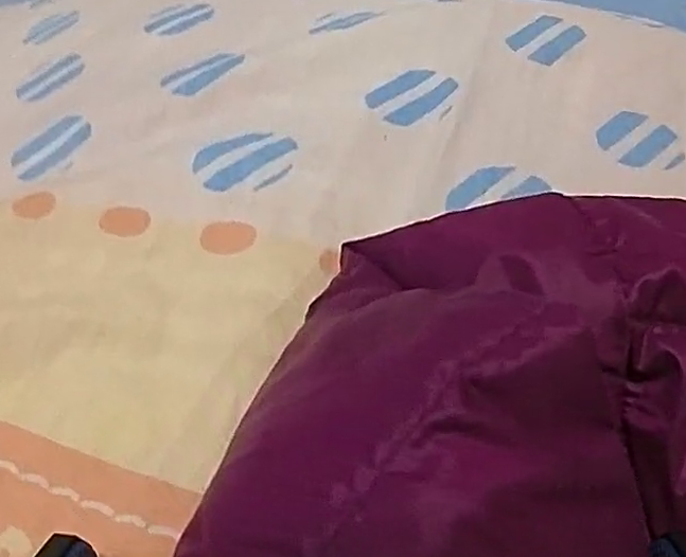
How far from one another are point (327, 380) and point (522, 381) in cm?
2.8

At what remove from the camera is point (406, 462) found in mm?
81

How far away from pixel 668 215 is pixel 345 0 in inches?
6.93

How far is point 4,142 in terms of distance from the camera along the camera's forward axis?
8.04 inches

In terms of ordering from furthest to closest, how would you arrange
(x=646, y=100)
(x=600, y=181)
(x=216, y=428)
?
(x=646, y=100)
(x=600, y=181)
(x=216, y=428)

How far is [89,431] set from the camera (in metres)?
0.12

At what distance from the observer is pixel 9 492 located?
11.5 cm

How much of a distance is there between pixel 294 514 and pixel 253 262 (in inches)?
3.13

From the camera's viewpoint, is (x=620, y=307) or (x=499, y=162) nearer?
(x=620, y=307)

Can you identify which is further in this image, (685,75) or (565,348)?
(685,75)

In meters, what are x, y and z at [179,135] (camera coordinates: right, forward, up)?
(-0.049, 0.191, 0.044)

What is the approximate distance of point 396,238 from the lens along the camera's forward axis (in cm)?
13.0

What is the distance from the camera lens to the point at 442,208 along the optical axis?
0.520 feet

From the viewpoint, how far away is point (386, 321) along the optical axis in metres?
0.10

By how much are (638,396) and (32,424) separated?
120 millimetres

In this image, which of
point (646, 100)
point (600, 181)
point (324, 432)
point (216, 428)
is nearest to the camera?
point (324, 432)

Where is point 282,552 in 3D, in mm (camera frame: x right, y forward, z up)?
(-8, 78, -35)

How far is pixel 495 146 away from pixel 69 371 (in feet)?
0.40

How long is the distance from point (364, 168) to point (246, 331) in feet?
0.19

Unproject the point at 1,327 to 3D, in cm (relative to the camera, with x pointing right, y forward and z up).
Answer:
(-8.4, 14.5, -1.0)

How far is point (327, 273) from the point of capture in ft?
0.48

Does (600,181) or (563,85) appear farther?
(563,85)

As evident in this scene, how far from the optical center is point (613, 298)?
107 millimetres
